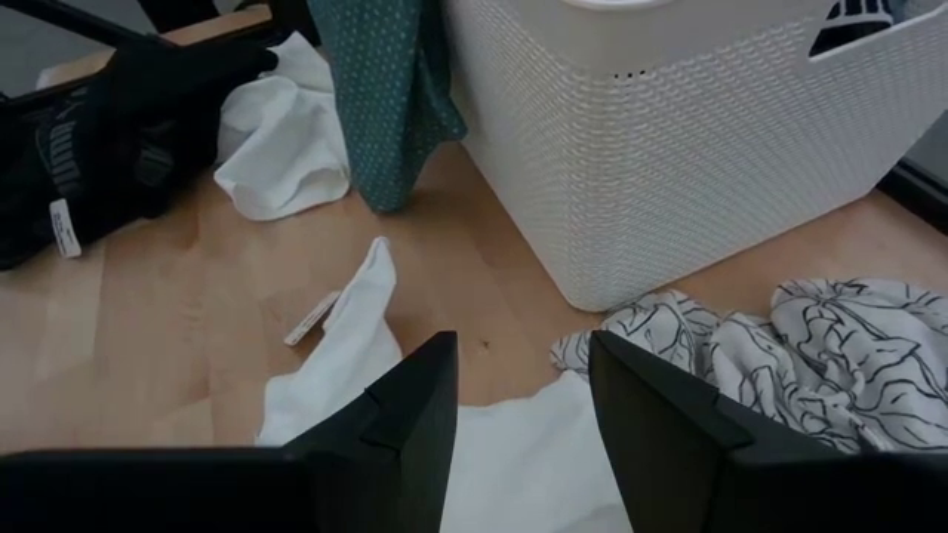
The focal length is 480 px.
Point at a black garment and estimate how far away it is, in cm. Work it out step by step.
Location: (120, 147)
Edges: (101, 71), (159, 215)
Span in pixels = √((159 - 101)² + (215 - 71)²) = 155 px
True span ≈ 13.3 cm
Depth = focal length × true span / span in pixels = 480 × 13.3 / 155 = 41.2 cm
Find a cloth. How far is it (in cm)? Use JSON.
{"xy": [382, 34], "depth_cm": 29.5}
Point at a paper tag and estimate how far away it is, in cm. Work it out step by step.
Location: (67, 242)
Edges: (55, 202), (72, 256)
Span in pixels = √((72 - 55)² + (256 - 202)²) = 57 px
True span ≈ 4.9 cm
Depth = focal length × true span / span in pixels = 480 × 4.9 / 57 = 41.3 cm
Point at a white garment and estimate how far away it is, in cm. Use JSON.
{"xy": [282, 175], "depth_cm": 44.7}
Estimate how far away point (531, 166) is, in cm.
28.1
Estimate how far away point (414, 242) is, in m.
0.400
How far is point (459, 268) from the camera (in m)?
0.377
